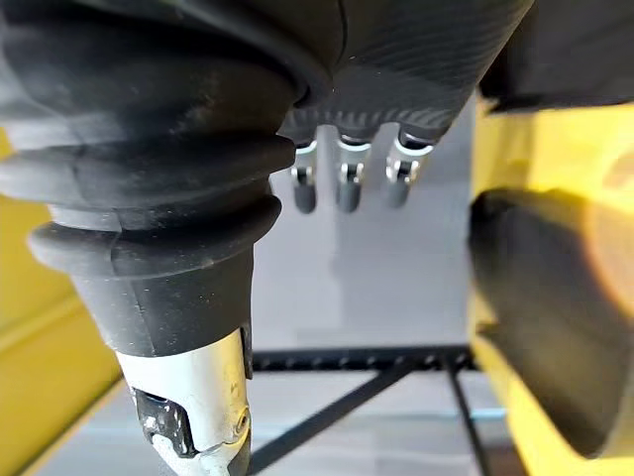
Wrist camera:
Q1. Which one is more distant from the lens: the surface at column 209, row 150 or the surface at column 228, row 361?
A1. surface at column 228, row 361

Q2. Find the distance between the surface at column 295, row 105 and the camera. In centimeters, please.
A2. 7.0

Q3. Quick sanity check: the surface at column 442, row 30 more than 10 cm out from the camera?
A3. Nope

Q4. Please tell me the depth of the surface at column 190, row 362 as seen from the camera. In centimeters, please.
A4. 7.9

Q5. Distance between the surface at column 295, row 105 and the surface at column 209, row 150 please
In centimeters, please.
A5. 2.7

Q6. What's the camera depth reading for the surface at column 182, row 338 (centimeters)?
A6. 7.5

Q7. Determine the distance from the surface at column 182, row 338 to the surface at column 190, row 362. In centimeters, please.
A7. 0.8

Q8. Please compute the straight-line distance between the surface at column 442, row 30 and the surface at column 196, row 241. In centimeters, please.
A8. 6.9

